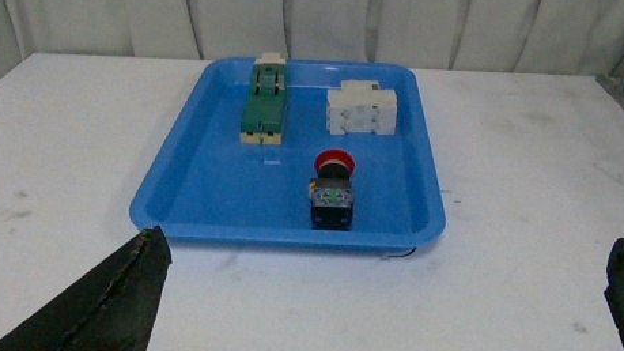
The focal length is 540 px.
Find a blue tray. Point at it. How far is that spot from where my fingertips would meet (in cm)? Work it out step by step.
Where the fingertips would meet: pixel (377, 234), depth ~ 10.2 cm
Blue tray: pixel (214, 189), depth ~ 52.1 cm
Forward = object depth - fingertip depth = 52.1 - 10.2 = 41.9 cm
Right of the fingertips ~ -12.0 cm
Down from the fingertips ~ 4.6 cm
Distance = sqrt(forward**2 + right**2 + down**2) = sqrt(41.9**2 + (-12.0)**2 + 4.6**2) = 43.8 cm
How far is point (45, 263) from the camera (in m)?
0.435
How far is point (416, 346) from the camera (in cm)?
38.2
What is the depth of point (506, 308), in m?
0.412
